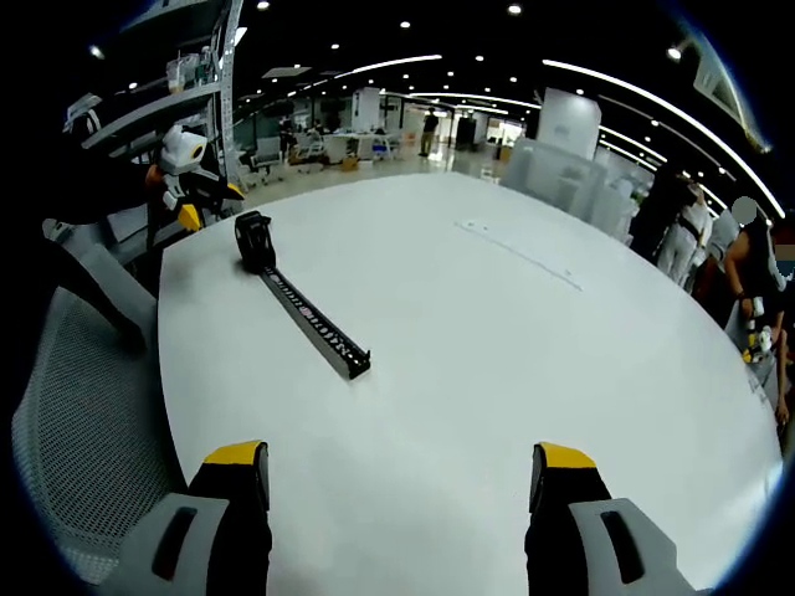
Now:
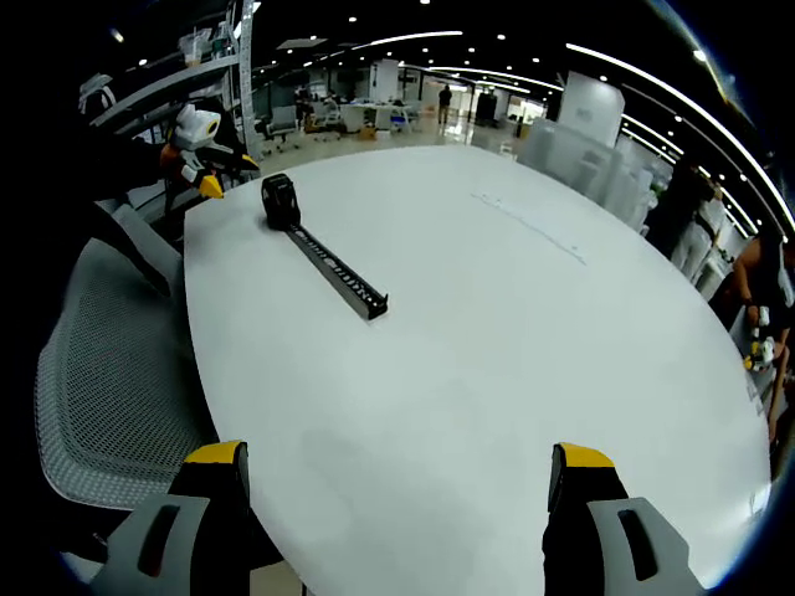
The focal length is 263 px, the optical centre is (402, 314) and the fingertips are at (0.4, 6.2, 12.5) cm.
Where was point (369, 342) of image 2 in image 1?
[351, 402]
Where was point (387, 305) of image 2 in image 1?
[370, 362]
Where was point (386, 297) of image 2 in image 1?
[369, 353]
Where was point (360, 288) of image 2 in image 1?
[339, 342]
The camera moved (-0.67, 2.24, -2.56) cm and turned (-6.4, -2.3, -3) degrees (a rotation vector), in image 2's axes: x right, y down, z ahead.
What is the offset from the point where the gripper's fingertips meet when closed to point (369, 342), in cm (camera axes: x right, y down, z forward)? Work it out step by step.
Match in image 1: (351, 402)
Lens distortion: too large to triangulate
Estimated depth ≈ 24.7 cm
Right of the camera = (x - centre x) · depth / focal length = (369 - 402) · 24.7 / 263 = -3.1 cm
Down from the camera = (y - centre y) · depth / focal length = (342 - 314) · 24.7 / 263 = 2.6 cm
From the fingertips = (right, down, depth) - fingertips = (-3.1, 2.6, 24.7) - (0.4, 6.2, 12.5) = (-3.5, -3.6, 12.2) cm
If I closed now, would that point be between the fingertips? no
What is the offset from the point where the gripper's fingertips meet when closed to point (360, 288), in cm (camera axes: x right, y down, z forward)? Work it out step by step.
Match in image 1: (339, 342)
Lens distortion: small
Corrected for the turn = (339, 342) rotated by (6.4, 2.3, 3) degrees = (350, 309)
Disparity in y = 309 - 288 = 21 px
Pixels from centre = 309 - 314 = -5 px
Depth = (focal length · move down - pixels from centre · move ahead) / disparity = (263 · 2.24 - (-5) · (-2.56)) / 21 = (589.12 - 12.8) / 21 = 576.32 / 21 = 27.4 cm
Right of the camera = (x - centre x) · depth / focal length = (360 - 402) · 27.4 / 263 = -4.4 cm
Down from the camera = (y - centre y) · depth / focal length = (288 - 314) · 27.4 / 263 = -2.7 cm
From the fingertips = (right, down, depth) - fingertips = (-4.4, -2.7, 27.4) - (0.4, 6.2, 12.5) = (-4.8, -8.9, 14.9) cm
If I closed now, would that point be between the fingertips? no
